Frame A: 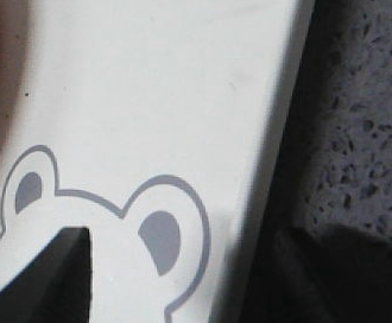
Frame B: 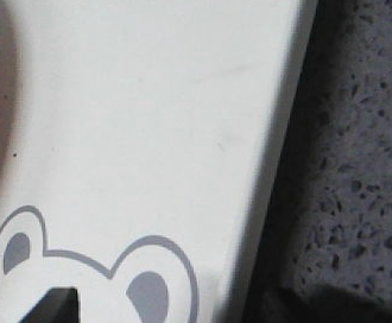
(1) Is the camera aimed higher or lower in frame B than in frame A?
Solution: Higher
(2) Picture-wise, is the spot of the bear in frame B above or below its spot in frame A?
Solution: Below
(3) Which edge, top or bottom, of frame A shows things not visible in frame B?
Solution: Bottom
